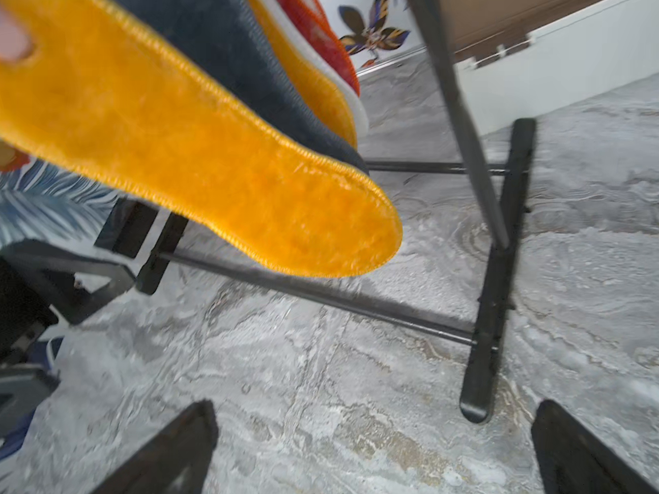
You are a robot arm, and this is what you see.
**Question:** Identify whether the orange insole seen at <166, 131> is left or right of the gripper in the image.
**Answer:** Left, I think.

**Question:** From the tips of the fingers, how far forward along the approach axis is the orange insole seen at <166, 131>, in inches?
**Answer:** Approx. 2.6 in.

